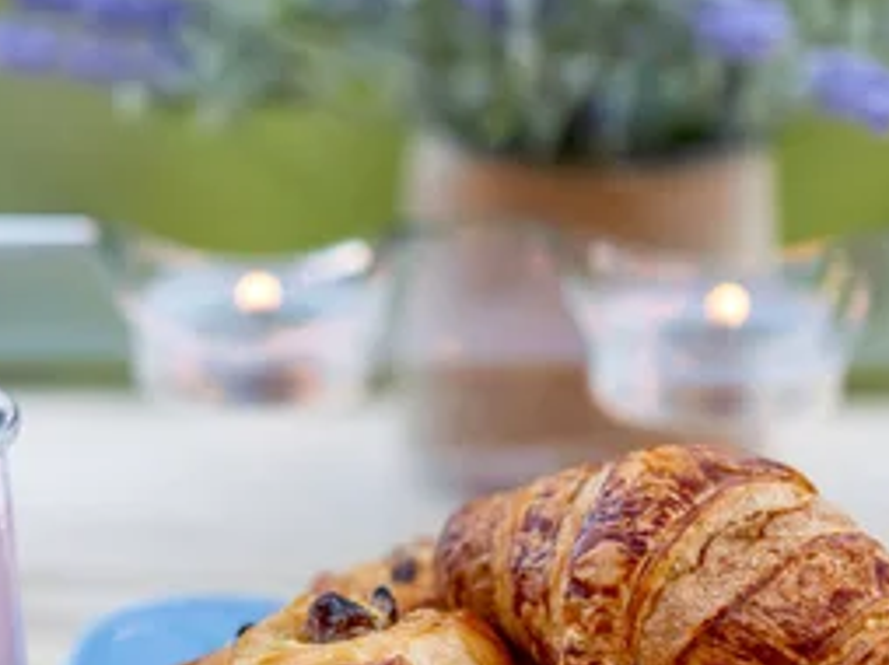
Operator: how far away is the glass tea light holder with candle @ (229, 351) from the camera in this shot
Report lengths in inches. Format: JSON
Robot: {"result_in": 36.6}
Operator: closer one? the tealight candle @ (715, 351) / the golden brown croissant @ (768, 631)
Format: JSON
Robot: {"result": "golden brown croissant"}
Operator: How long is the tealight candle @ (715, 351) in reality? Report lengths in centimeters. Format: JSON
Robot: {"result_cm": 5.2}
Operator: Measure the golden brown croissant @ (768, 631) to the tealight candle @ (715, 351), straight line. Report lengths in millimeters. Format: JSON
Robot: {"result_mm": 192}
